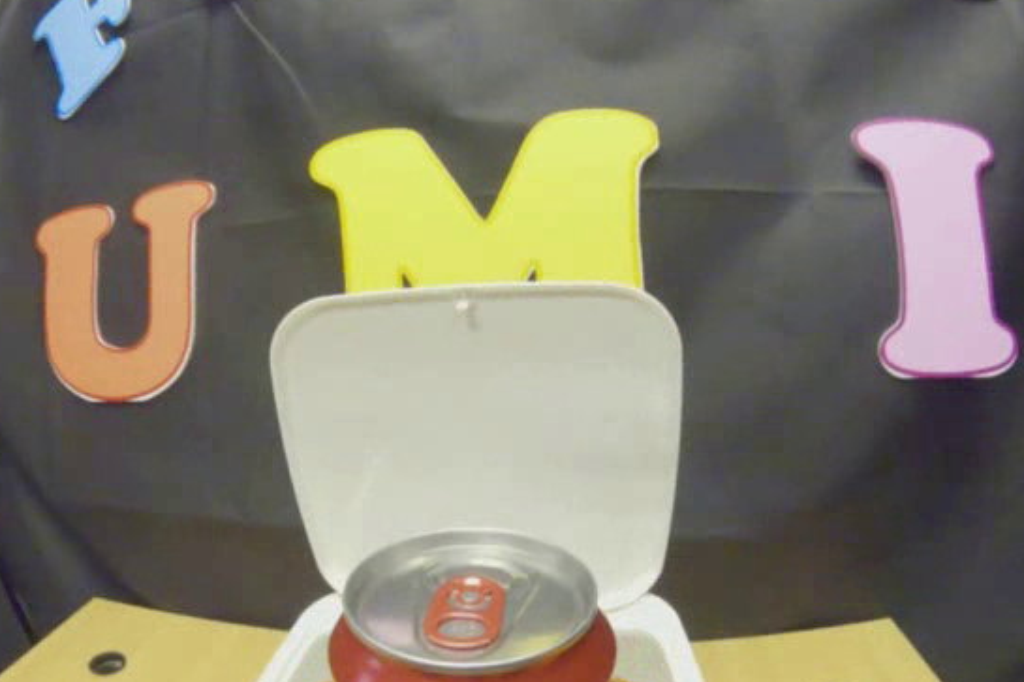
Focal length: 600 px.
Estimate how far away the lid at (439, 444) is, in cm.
29.3
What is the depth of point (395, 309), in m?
0.259
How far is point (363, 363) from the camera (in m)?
0.270
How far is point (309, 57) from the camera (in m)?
0.535
